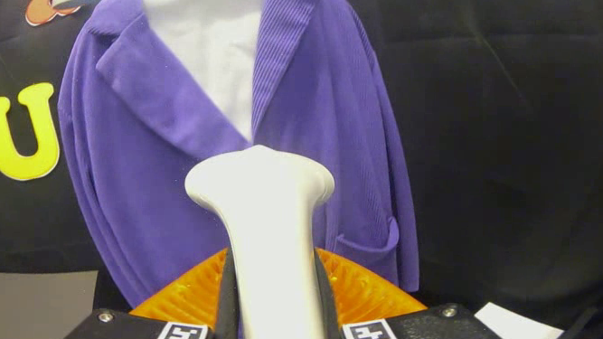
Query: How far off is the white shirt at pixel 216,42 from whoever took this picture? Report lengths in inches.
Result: Around 10 in.
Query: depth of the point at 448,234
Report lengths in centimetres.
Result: Around 71 cm.
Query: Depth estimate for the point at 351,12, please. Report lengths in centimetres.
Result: Around 28 cm.
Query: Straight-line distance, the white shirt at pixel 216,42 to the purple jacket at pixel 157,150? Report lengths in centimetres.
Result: Around 13 cm.
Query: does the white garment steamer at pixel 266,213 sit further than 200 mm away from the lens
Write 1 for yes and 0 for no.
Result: 0
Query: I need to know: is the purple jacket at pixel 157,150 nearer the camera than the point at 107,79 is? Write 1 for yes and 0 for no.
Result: 0
